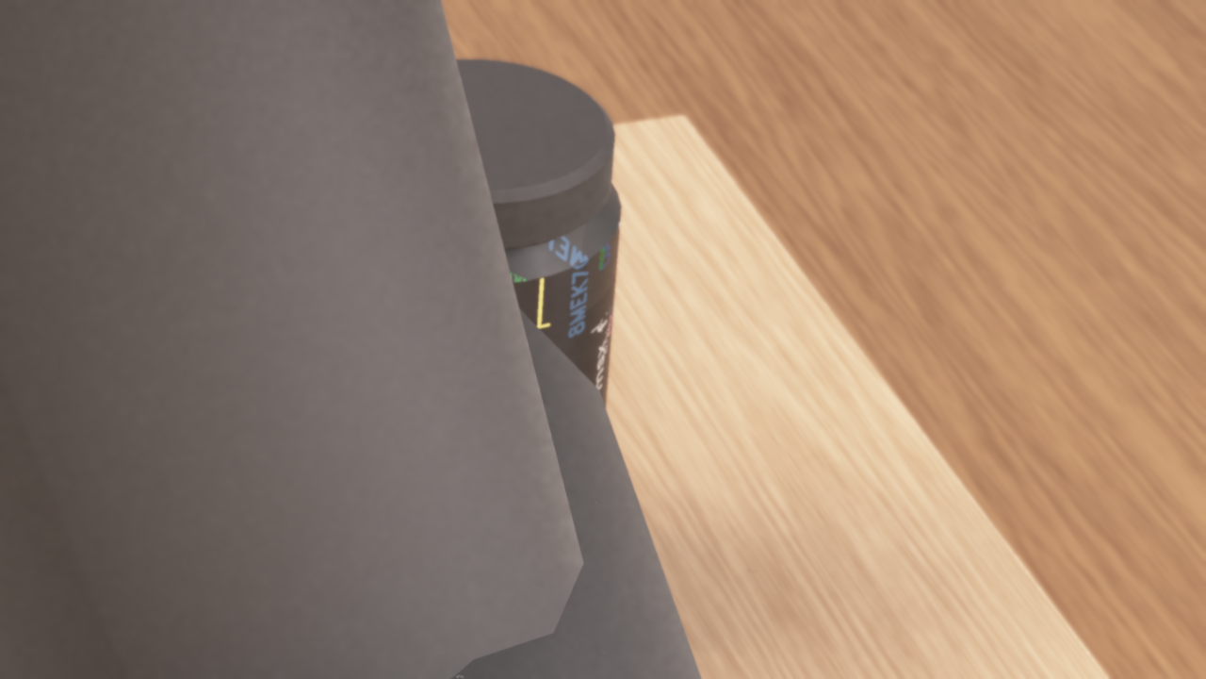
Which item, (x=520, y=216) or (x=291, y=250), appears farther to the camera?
(x=520, y=216)

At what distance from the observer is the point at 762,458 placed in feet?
2.334

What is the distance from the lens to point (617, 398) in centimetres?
72.9

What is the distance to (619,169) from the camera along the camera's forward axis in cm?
82.3

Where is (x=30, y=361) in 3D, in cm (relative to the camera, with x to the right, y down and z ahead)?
(-6.2, 0.2, 30.0)

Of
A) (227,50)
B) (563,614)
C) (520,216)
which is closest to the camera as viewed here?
(227,50)

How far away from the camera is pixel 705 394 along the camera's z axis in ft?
2.404

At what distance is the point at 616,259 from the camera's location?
23.55 inches

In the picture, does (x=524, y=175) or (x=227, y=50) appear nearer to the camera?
(x=227, y=50)

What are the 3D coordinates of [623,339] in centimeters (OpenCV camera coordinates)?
(0.5, 0.0, 75.1)

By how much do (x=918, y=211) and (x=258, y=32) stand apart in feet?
6.236

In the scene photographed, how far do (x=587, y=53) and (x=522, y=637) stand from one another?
200.3cm

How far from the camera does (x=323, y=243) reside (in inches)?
11.96

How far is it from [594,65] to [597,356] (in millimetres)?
1736

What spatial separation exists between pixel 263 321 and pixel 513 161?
0.889ft

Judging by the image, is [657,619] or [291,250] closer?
[291,250]

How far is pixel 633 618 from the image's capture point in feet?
1.246

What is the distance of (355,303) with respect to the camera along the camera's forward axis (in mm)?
311

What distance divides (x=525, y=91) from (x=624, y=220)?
0.206 m

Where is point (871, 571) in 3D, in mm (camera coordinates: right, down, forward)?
(65, 57, 677)

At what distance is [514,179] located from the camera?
1.860 feet

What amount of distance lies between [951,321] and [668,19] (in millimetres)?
483

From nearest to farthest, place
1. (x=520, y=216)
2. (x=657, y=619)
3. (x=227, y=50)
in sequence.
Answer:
(x=227, y=50) < (x=657, y=619) < (x=520, y=216)
